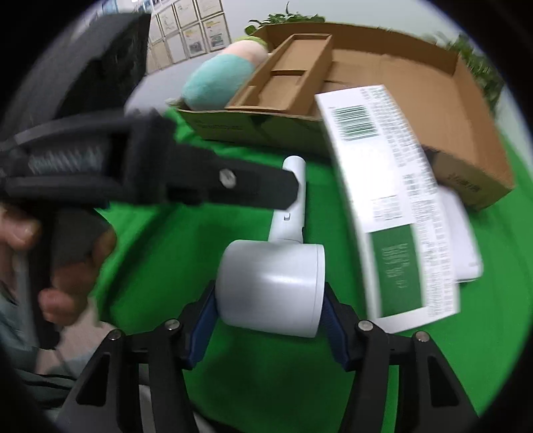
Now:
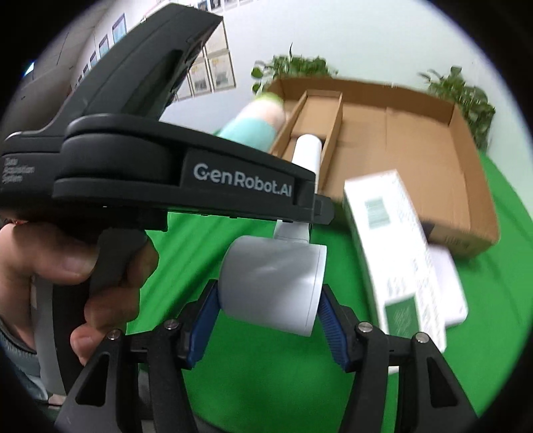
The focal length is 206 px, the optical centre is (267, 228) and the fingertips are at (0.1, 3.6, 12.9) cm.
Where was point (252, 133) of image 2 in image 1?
[224, 68]
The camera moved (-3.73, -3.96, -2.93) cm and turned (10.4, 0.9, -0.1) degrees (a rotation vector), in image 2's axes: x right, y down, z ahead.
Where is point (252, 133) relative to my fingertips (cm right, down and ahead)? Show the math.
Match in image 1: (224, 68)
Lens distortion: too large to triangulate
Depth by eye ≈ 28.3 cm
Right of the camera ≈ -2.3 cm
Down from the camera ≈ -14.2 cm
From the fingertips = (right, down, depth) - fingertips = (-2.3, -14.2, 28.3) - (0.1, 3.6, 12.9) = (-2.4, -17.8, 15.4) cm
Would the fingertips close on that exact spot? no
